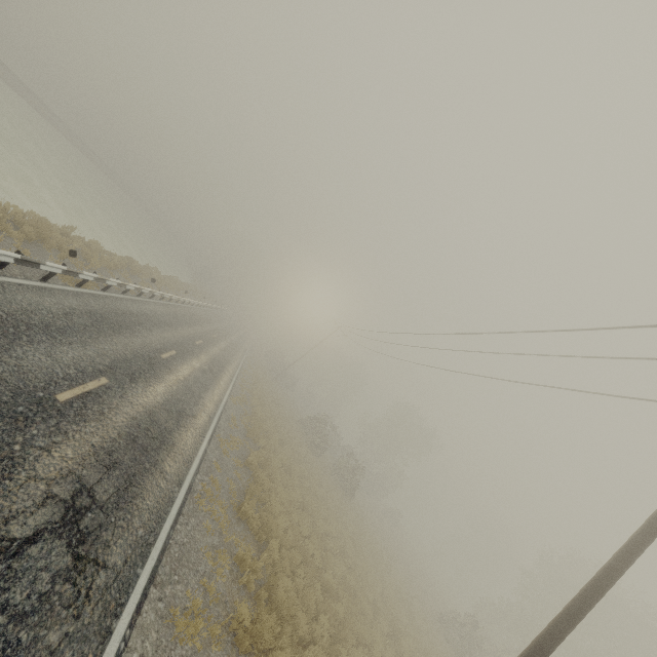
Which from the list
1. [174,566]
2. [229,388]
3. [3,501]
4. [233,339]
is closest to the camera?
[3,501]

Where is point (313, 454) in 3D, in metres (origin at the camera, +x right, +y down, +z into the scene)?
(-1.40, 11.83, 30.89)

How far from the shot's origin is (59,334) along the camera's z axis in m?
8.82

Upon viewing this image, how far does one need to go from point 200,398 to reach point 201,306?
25900 mm

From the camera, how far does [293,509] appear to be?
1507 cm

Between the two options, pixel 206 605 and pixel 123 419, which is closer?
pixel 206 605

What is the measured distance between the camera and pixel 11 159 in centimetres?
1891

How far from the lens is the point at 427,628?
1969cm

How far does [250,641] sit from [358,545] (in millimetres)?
15723

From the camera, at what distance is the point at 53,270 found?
9961 millimetres

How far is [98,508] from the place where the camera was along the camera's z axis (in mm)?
5977

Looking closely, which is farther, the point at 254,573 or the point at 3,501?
the point at 254,573

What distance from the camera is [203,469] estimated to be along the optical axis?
10.9 meters

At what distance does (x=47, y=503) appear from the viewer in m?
5.20

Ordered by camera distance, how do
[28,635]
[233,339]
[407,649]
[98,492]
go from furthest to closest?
[233,339] > [407,649] > [98,492] > [28,635]

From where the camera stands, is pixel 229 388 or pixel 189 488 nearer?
pixel 189 488

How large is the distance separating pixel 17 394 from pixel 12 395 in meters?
0.12

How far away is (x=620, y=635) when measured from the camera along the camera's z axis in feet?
93.8

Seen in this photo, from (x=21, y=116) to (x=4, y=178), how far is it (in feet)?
79.7
